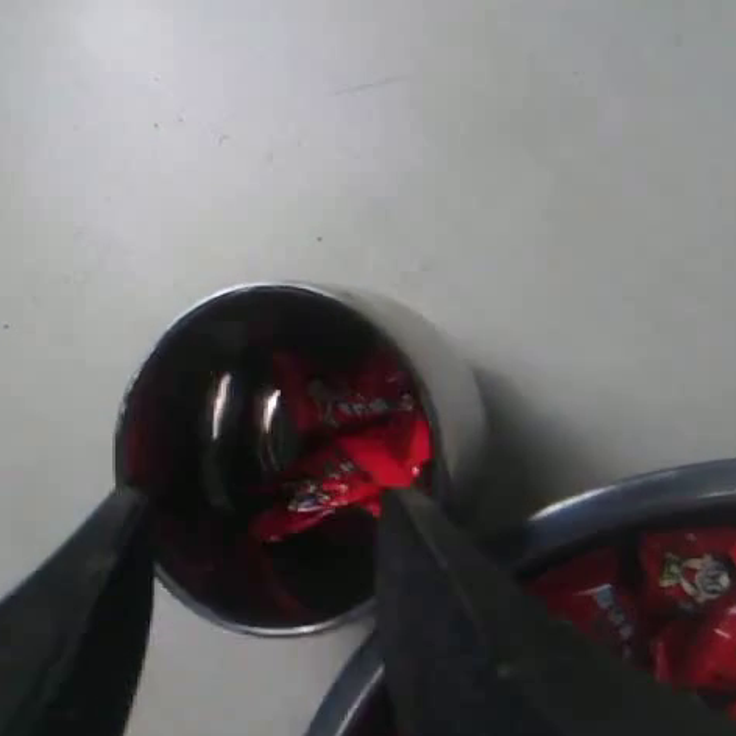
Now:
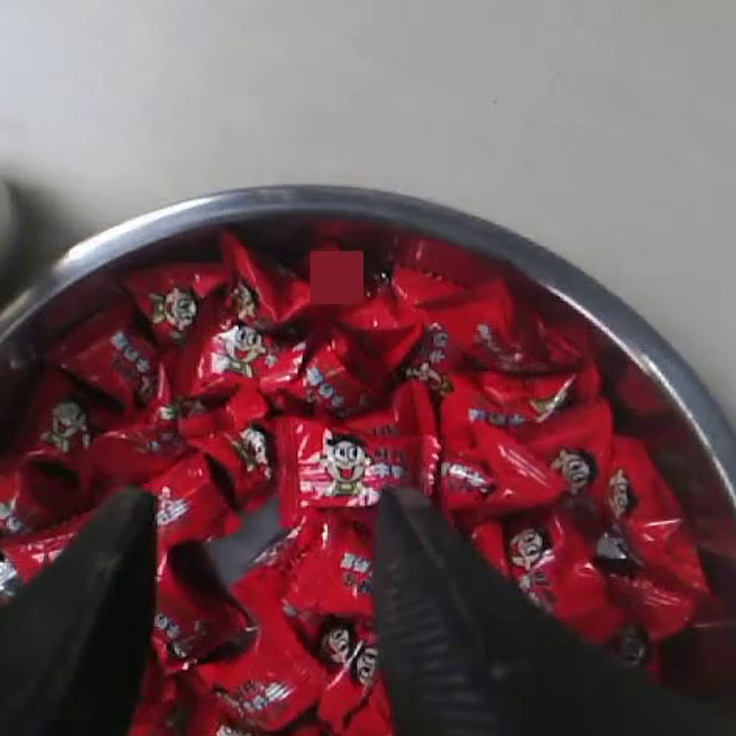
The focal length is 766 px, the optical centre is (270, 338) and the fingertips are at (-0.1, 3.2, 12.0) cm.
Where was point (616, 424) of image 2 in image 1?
out of view
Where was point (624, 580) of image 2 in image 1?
out of view
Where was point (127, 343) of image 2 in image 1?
[613, 603]
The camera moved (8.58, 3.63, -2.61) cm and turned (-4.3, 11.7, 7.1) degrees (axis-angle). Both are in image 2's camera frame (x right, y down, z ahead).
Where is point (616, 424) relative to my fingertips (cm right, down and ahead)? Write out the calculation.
In image 1: out of view, so can't triangulate
Depth by eye ~ 20.1 cm
Right of the camera = (x - centre x) * depth / focal length = (616 - 270) * 20.1 / 766 = 9.1 cm
Down from the camera = (y - centre y) * depth / focal length = (424 - 338) * 20.1 / 766 = 2.3 cm
From the fingertips = (right, down, depth) - fingertips = (9.1, 2.3, 20.1) - (-0.1, 3.2, 12.0) = (9.2, -0.9, 8.1) cm
Between the fingers? no
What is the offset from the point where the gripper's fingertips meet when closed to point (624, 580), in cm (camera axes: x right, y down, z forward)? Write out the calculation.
In image 1: out of view, so can't triangulate
Depth by eye ~ 20.3 cm
Right of the camera = (x - centre x) * depth / focal length = (624 - 270) * 20.3 / 766 = 9.4 cm
Down from the camera = (y - centre y) * depth / focal length = (580 - 338) * 20.3 / 766 = 6.4 cm
From the fingertips = (right, down, depth) - fingertips = (9.4, 6.4, 20.3) - (-0.1, 3.2, 12.0) = (9.5, 3.2, 8.3) cm
Between the fingers? no
